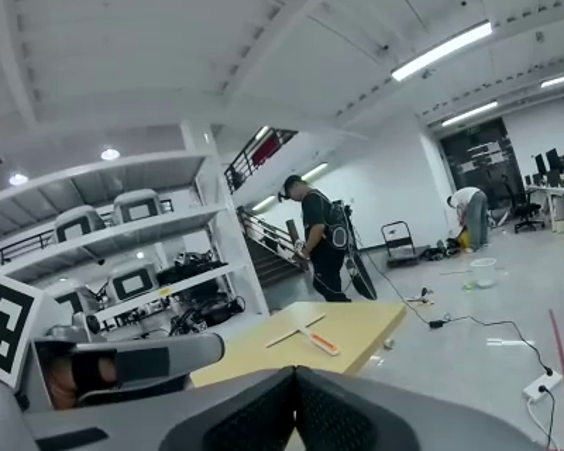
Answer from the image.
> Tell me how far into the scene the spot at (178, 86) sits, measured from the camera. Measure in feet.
About 6.8 ft from the camera.
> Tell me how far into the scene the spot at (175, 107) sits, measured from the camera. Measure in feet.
About 6.8 ft from the camera.
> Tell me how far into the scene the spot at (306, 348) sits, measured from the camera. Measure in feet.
About 1.7 ft from the camera.
